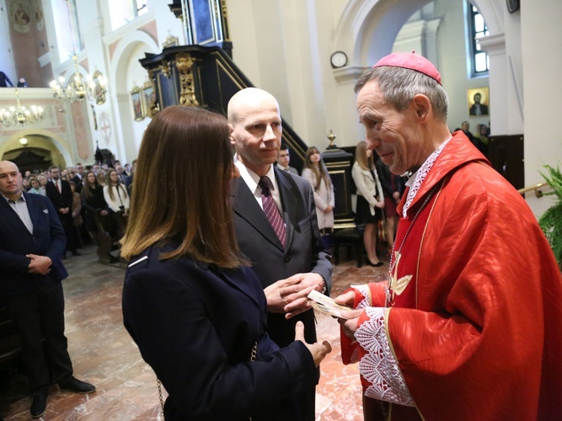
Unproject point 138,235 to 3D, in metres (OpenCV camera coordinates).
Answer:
(-0.36, 0.06, 1.09)

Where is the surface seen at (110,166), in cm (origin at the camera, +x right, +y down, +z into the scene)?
(-562, -146, 1431)

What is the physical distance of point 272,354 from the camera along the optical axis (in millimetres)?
1208

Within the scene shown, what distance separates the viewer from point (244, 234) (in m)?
1.74

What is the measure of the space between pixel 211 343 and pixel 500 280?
27.3 inches

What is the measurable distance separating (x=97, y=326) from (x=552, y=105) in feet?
18.1

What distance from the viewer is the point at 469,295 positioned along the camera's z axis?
3.49ft

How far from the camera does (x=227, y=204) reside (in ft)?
3.89

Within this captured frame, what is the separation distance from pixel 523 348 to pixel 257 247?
989 millimetres

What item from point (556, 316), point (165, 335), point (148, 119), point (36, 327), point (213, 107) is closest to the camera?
point (165, 335)

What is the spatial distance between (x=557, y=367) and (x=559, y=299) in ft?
0.64

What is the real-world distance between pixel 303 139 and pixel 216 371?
24.7 ft

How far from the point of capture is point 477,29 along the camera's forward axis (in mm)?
13922

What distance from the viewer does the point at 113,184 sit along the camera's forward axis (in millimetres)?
7463

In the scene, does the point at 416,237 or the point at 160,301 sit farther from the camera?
the point at 416,237

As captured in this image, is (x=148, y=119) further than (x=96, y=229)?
Yes

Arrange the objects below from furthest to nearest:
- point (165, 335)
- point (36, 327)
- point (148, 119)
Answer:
point (148, 119), point (36, 327), point (165, 335)

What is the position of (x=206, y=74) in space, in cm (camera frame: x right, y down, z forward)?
(-121, -220, 705)

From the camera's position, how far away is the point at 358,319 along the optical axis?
4.17ft

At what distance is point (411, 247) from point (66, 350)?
3072 mm

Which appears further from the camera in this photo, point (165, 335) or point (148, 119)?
point (148, 119)

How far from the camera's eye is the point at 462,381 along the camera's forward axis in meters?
1.07

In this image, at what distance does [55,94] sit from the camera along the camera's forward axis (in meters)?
11.6
